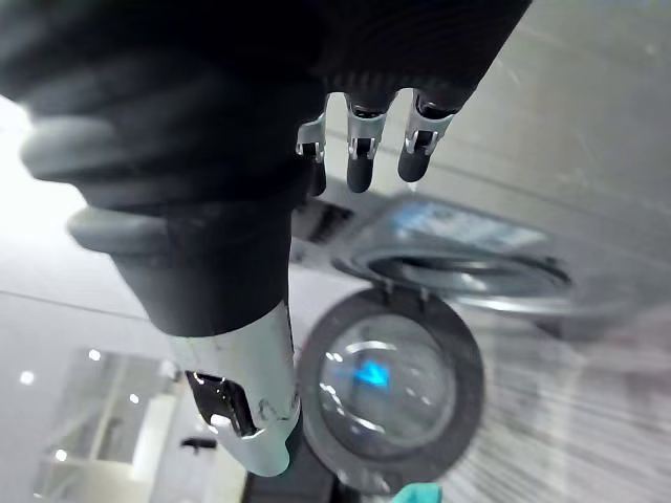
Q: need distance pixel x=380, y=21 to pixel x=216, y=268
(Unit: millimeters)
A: 59 millimetres
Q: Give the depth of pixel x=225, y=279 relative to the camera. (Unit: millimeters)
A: 64 millimetres
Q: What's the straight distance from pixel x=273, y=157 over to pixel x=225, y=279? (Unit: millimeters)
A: 26 millimetres
